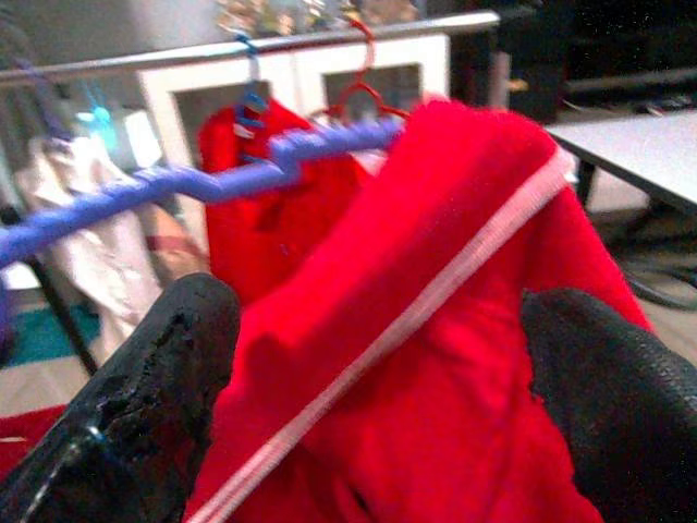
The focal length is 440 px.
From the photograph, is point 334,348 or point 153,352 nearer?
point 153,352

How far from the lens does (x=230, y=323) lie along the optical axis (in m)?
0.093

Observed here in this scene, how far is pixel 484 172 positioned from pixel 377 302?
5.0 cm

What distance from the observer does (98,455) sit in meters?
0.055

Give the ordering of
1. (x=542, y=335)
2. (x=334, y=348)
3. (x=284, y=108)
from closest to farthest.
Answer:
1. (x=542, y=335)
2. (x=334, y=348)
3. (x=284, y=108)

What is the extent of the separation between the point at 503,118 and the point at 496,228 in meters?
0.032

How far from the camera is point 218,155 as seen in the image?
63.1 cm

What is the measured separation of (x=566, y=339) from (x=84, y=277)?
764mm

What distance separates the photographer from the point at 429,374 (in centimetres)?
15.5

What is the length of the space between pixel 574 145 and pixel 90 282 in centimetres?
80.3

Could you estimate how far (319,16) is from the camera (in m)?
1.055

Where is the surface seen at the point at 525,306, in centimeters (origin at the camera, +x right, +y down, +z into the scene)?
(4.2, 1.1, 10.4)

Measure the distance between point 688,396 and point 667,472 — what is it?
0.011m

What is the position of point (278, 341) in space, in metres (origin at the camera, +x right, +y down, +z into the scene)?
(-0.022, 0.025, 0.135)

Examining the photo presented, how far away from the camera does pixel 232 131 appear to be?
0.616 meters

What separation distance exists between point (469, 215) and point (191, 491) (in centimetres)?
9.9

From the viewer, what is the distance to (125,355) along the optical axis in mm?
65

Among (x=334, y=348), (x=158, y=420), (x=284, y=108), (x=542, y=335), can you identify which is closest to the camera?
(x=158, y=420)

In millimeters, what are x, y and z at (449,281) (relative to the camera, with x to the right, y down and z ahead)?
(32, 7, 137)

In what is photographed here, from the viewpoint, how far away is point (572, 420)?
0.265 feet

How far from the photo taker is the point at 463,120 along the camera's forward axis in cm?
12.9

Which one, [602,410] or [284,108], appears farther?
[284,108]

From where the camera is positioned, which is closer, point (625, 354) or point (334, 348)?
point (625, 354)
